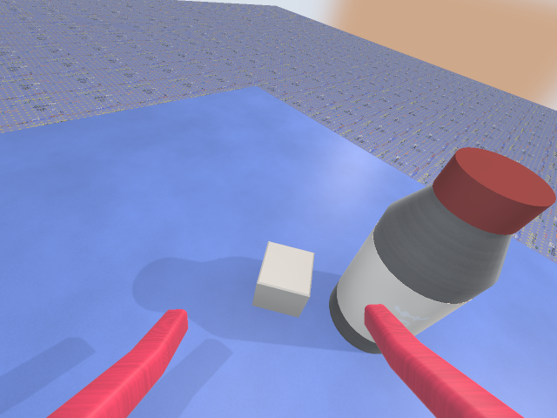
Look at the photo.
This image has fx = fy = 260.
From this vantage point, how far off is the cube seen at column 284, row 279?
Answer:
5.3 in
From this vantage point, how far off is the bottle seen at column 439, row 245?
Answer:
3.5 in
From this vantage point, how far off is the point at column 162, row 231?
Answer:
7.0 in
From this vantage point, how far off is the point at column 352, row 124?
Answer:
72.4 in
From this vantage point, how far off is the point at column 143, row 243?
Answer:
6.6 in
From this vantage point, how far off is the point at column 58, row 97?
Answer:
57.0 in
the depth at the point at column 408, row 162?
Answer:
62.8 in
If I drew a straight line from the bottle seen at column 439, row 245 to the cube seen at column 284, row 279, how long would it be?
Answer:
2.9 in
